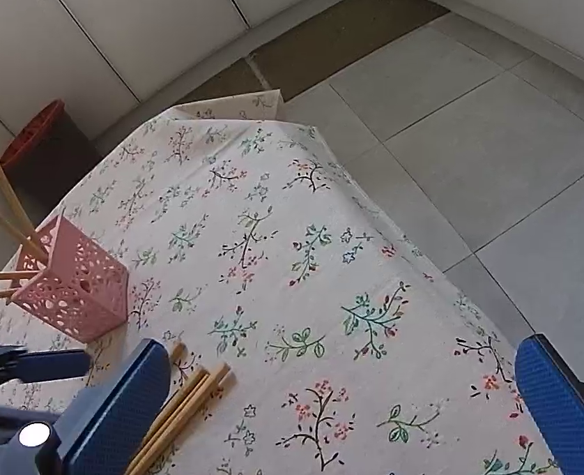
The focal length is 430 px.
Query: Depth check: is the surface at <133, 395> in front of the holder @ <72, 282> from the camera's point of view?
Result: Yes
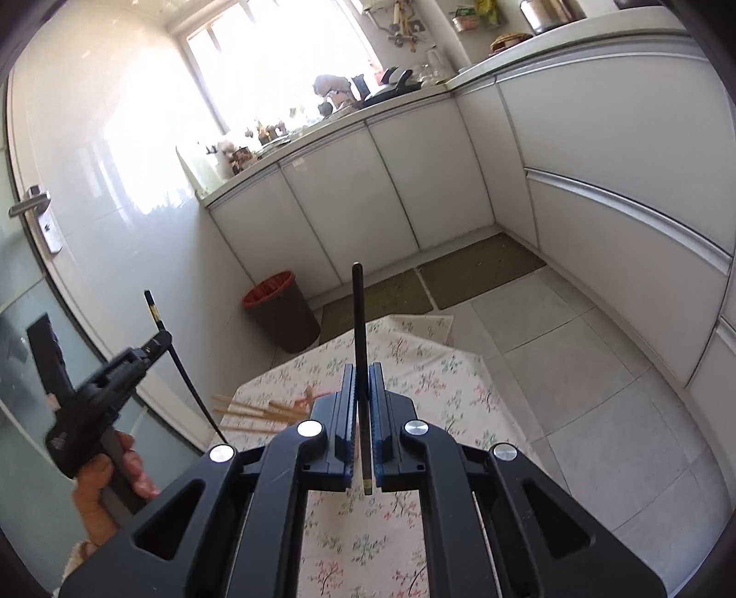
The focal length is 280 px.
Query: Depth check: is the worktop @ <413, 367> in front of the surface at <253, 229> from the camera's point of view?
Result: Yes
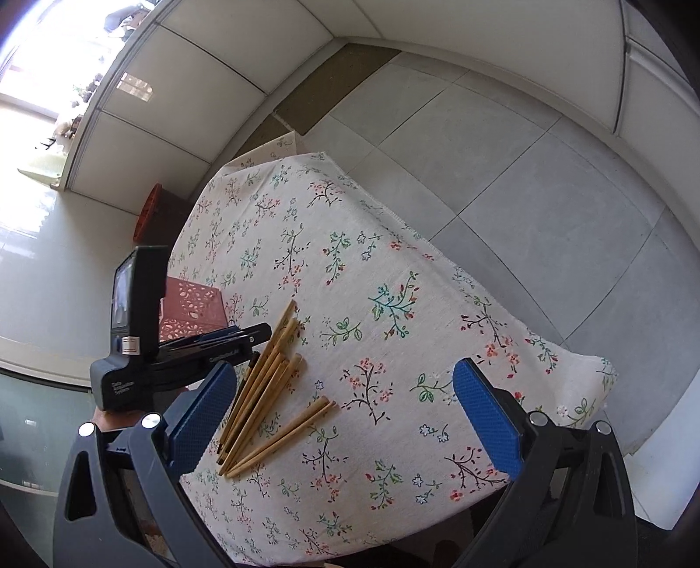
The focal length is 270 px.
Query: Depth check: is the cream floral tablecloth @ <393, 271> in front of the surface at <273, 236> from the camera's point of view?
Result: Yes
